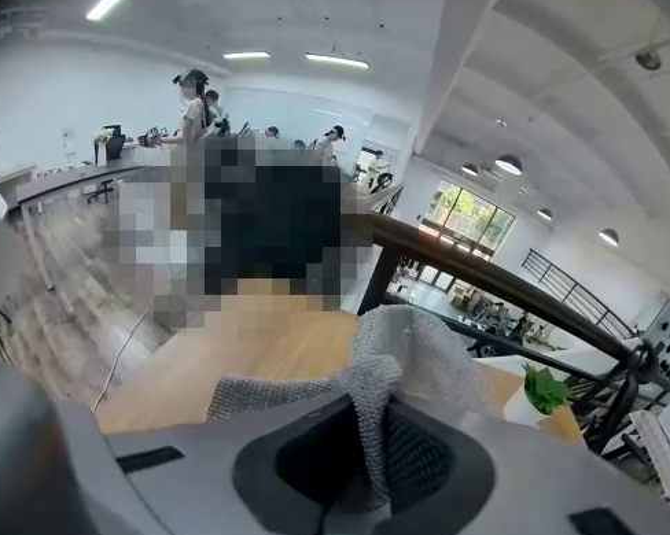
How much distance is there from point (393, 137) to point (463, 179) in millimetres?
2896

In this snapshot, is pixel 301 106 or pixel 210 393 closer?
pixel 210 393

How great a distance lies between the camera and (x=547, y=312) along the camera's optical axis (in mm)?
479

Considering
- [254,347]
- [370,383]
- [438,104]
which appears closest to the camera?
[370,383]

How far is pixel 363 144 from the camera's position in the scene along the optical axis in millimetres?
4471

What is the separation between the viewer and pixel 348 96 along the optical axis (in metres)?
4.073

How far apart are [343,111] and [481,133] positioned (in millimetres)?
3345

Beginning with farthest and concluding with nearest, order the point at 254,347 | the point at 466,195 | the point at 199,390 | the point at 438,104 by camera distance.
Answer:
the point at 466,195, the point at 438,104, the point at 254,347, the point at 199,390

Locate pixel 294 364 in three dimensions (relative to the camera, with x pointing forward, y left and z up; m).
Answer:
(0.402, 0.088, -0.196)

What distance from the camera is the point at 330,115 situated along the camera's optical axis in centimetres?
439.1

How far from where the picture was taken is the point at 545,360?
56.0cm

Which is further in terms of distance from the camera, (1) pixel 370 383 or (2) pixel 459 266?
(2) pixel 459 266

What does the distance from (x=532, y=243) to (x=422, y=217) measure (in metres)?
4.035

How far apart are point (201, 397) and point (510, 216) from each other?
7.949 meters

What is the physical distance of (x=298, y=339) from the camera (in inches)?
18.25

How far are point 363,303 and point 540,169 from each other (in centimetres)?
644.4

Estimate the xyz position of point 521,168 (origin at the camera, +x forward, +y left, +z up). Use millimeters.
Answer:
(2565, -3069, 1831)

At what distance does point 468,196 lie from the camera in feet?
18.502

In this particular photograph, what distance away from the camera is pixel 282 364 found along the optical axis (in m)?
0.396

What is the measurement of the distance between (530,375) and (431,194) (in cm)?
685.5

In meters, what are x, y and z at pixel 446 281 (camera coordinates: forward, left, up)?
(7.303, -4.316, -0.505)

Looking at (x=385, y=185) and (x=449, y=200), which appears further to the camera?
(x=449, y=200)

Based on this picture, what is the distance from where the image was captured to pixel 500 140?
3.696 meters
